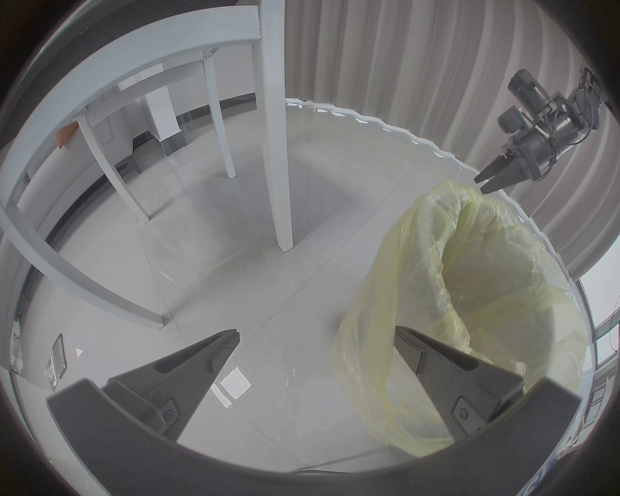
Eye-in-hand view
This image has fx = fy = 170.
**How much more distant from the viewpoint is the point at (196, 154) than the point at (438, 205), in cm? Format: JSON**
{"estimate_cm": 55}

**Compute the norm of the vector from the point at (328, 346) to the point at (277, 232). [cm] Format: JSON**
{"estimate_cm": 25}

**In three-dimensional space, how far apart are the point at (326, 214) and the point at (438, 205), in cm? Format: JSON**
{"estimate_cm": 34}

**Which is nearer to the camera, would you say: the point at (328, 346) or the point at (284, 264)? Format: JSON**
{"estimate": "point at (328, 346)"}

